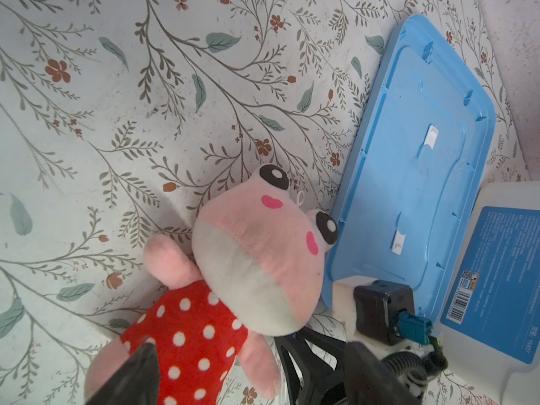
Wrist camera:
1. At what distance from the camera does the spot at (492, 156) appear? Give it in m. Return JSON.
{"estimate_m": 0.470}
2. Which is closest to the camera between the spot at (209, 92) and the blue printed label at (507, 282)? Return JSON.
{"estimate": "spot at (209, 92)"}
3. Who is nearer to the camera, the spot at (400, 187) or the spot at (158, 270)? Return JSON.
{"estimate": "spot at (158, 270)"}
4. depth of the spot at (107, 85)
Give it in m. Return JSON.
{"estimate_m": 0.186}
